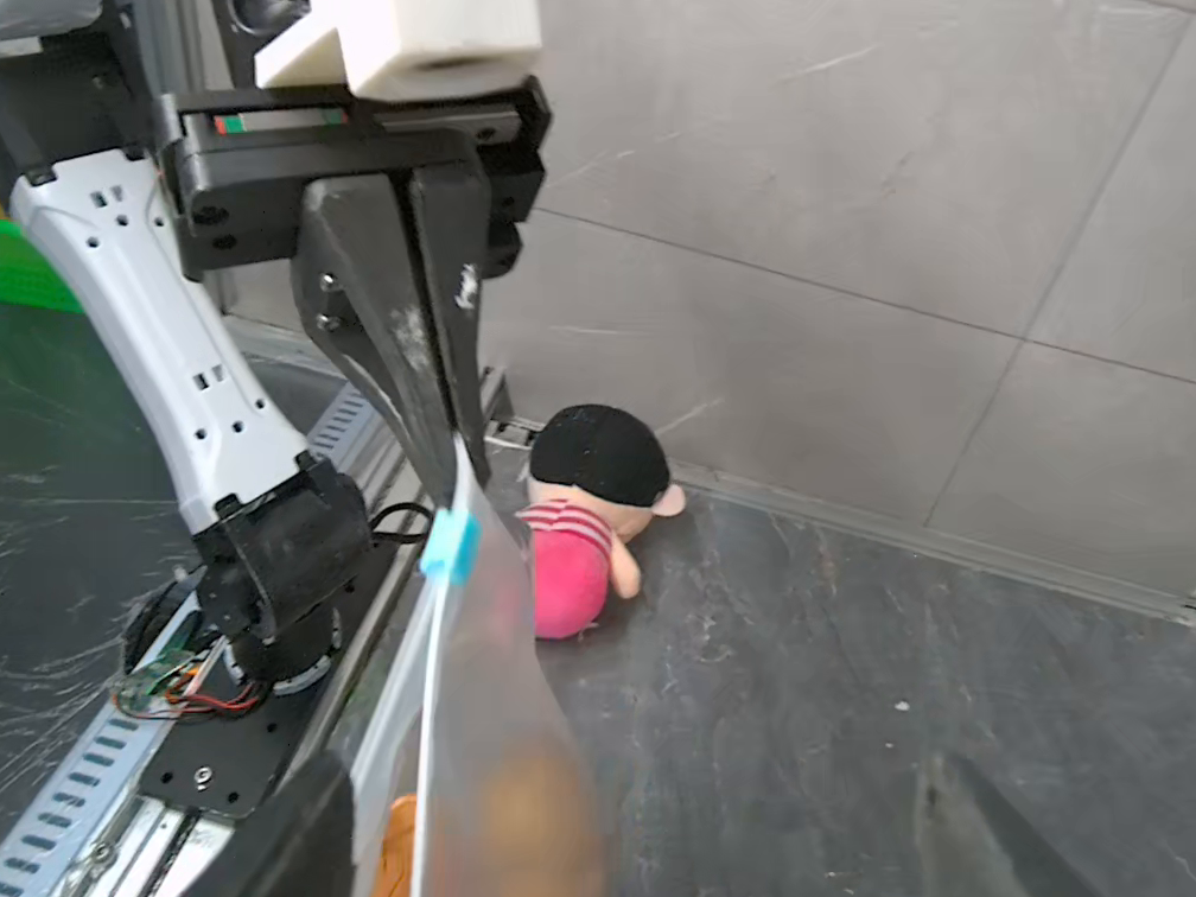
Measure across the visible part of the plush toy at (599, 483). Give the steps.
Real size ~ 13.3 cm
Opposite edges: (588, 405), (614, 589)
Size in pixels = sqrt((614 - 588)**2 + (589 - 405)**2) = 186 px
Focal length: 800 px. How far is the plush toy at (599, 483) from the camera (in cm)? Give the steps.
Depth = focal length * real size / size in pixels = 800 * 13.3 / 186 = 57.2 cm
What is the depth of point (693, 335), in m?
0.73
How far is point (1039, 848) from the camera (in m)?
0.07
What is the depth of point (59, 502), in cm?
59.0
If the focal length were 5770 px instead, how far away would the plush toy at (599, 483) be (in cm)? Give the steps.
Depth = focal length * real size / size in pixels = 5770 * 13.3 / 186 = 412.6 cm
